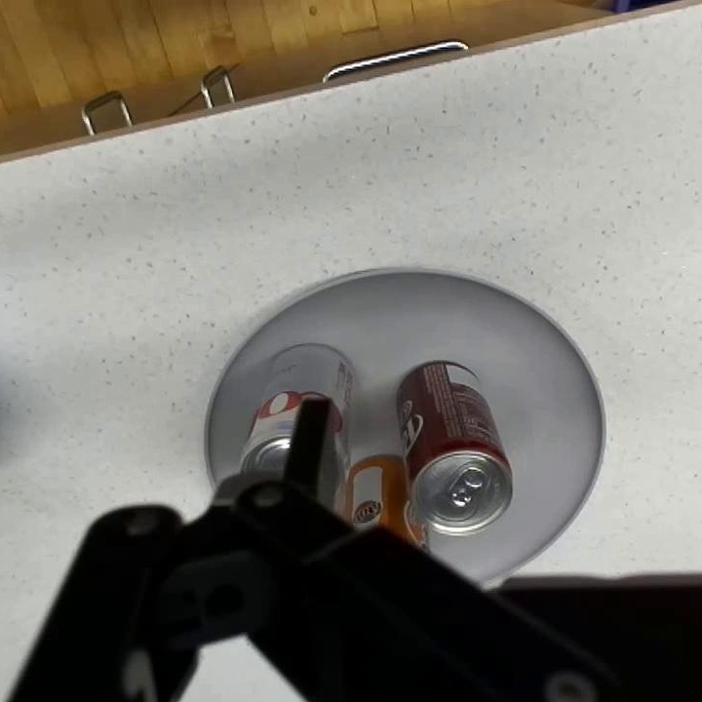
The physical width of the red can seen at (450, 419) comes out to 52 mm.
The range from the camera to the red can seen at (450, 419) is 388 mm.
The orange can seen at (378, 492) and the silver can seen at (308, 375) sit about 95 mm from each other.
